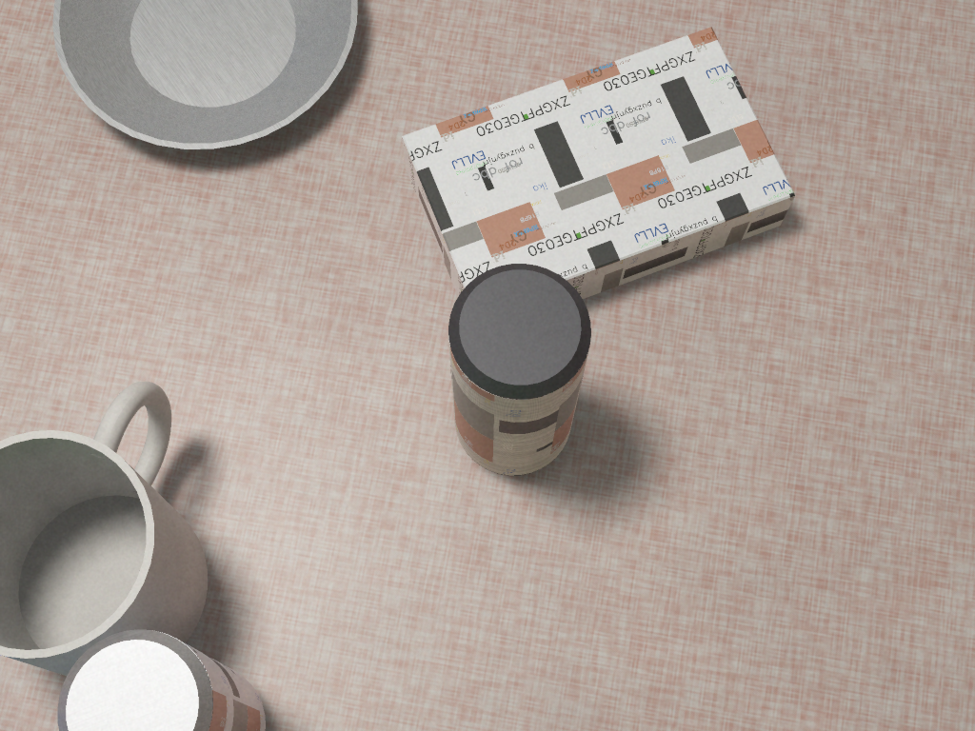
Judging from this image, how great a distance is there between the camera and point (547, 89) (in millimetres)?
665

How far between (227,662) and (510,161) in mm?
256

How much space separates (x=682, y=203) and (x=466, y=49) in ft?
0.473

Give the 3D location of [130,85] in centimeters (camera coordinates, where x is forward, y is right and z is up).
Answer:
(69.6, -17.3, 13.6)

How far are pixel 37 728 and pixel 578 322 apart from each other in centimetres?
29.7

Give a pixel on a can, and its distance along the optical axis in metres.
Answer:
(517, 365), 0.523 metres

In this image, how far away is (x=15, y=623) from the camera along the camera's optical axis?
60.9cm

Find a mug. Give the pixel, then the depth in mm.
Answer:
(92, 540), 635 mm

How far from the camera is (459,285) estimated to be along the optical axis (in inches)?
25.63

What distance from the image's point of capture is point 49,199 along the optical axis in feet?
2.255

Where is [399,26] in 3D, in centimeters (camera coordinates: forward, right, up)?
(71.6, -4.4, 16.9)

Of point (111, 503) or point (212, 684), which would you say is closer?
point (212, 684)

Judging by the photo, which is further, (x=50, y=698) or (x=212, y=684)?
(x=50, y=698)

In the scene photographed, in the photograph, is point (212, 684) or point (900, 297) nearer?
point (212, 684)

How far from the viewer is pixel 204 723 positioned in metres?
0.488

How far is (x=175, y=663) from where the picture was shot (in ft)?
1.611

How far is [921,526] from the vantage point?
64.2 cm

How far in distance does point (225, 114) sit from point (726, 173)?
0.241 meters

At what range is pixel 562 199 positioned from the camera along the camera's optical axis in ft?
2.127
